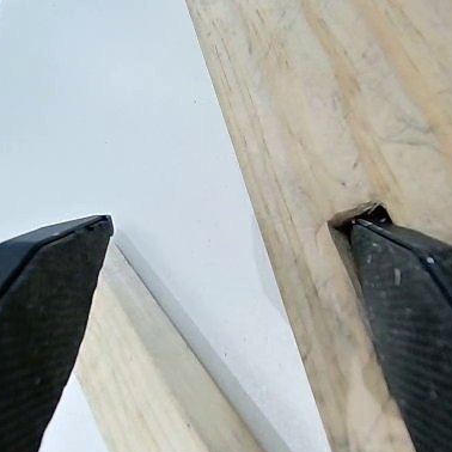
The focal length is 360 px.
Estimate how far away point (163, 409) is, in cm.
11.6
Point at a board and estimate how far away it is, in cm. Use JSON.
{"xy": [169, 425], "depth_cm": 11.3}
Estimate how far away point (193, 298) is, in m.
0.144
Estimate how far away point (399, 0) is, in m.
0.101
